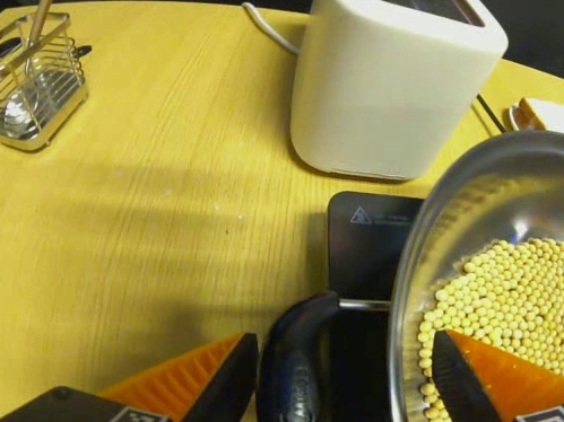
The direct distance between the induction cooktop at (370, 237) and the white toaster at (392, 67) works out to 12.1 cm.
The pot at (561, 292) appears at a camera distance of 19.5 cm.
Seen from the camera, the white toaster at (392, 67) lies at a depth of 19.6 cm.
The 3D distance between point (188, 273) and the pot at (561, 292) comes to 26.5 cm.
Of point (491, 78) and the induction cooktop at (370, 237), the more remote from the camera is point (491, 78).
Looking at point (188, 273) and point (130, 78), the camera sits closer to point (188, 273).
